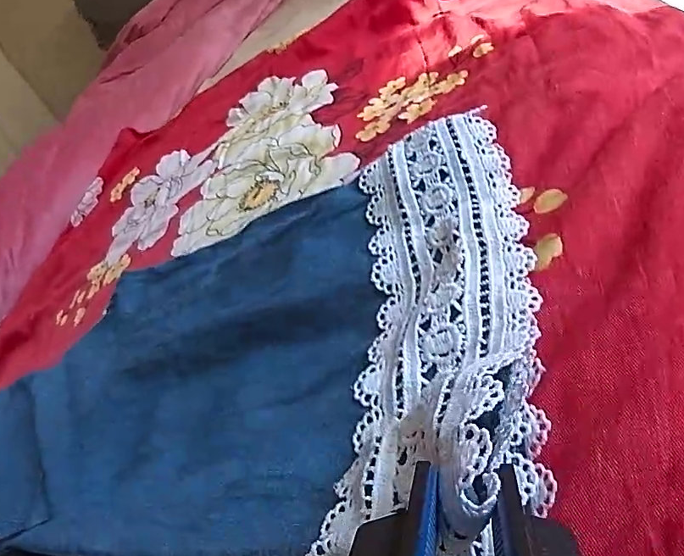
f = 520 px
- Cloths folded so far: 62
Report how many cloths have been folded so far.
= 62 cloths
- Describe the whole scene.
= A gripper is pinching the white lace edge of a blue cloth. The cloth lies over a red fabric printed with pale flowers and small yellow blossoms. A pink fabric is visible at the upper left.
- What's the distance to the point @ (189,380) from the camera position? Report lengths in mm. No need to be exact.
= 270
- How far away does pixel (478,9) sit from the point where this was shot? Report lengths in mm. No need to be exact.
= 430
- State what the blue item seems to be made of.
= Woven fabric
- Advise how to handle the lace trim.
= Grip it gently; avoid snagging it.
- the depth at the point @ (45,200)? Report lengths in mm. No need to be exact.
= 764
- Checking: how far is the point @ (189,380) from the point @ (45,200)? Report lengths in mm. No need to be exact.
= 676
